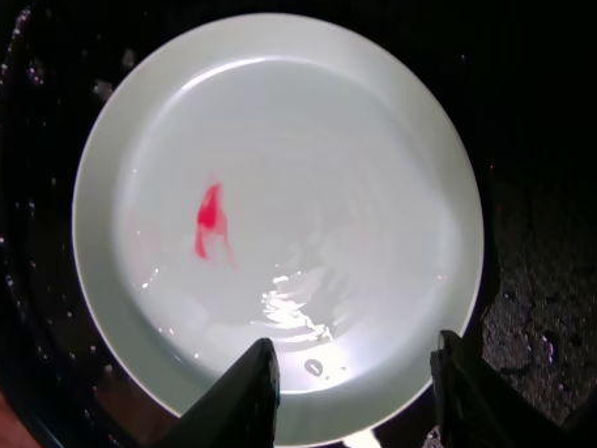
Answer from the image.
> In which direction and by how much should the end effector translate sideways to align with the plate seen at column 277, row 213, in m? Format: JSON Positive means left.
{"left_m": 0.031}
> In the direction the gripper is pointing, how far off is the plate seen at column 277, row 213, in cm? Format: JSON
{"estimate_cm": 10.0}
